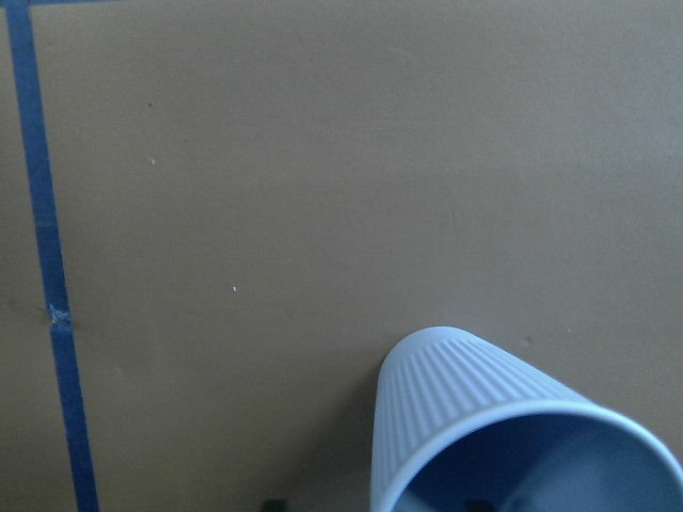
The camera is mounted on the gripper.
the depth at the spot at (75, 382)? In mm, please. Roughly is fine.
218
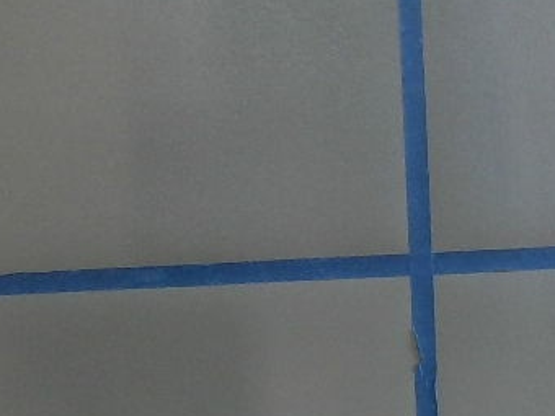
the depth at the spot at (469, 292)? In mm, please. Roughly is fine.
333
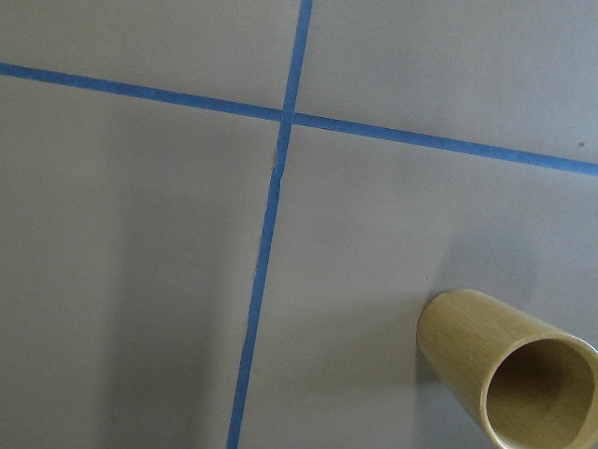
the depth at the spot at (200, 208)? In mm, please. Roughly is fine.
378
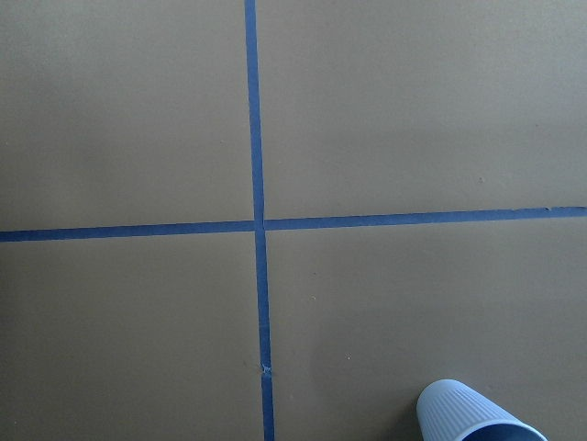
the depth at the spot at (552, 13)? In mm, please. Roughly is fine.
388
